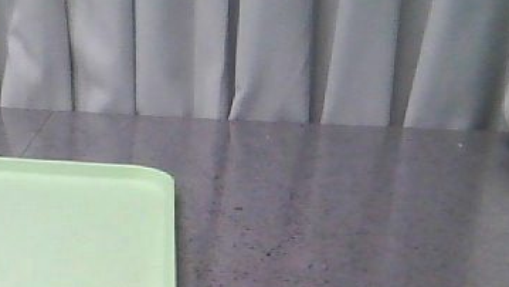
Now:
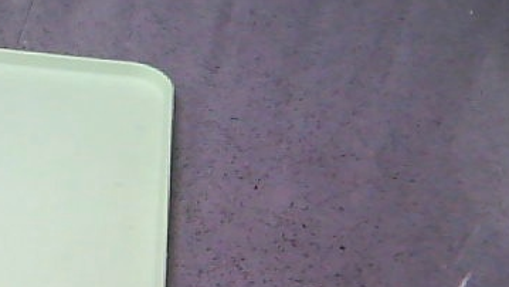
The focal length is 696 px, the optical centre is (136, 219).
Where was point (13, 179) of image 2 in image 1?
[6, 247]
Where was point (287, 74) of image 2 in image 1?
[288, 181]
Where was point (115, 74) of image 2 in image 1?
[114, 178]
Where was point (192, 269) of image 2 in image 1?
out of view
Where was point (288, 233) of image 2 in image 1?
out of view
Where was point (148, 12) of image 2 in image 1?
[145, 145]
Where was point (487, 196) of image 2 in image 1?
out of view
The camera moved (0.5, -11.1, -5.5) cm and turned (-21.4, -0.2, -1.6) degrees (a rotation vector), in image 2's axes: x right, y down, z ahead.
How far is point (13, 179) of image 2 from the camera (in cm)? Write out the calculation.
In image 1: (6, 247)
Lens distortion: small
With the camera's turn undone = (6, 247) rotated by (21.4, 0.2, 1.6) degrees = (4, -26)
Parallax in y = -26 - 179 = -205 px
Pixels from centre = -26 - 219 = -245 px
Depth = (focal length * move down - pixels from centre * move ahead) / parallax = (696 * (-11.1) - (-245) * (-5.5)) / (-205) = (-7725.6 - 1347.5) / (-205) = -9073.1 / (-205) = 44.3 cm
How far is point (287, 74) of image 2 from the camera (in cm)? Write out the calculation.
In image 1: (288, 181)
Lens distortion: small
With the camera's turn undone = (288, 181) rotated by (21.4, 0.2, 1.6) degrees = (310, -94)
Parallax in y = -94 - 74 = -168 px
Pixels from centre = -94 - 219 = -313 px
Depth = (focal length * move down - pixels from centre * move ahead) / parallax = (696 * (-11.1) - (-313) * (-5.5)) / (-168) = (-7725.6 - 1721.5) / (-168) = -9447.1 / (-168) = 56.2 cm
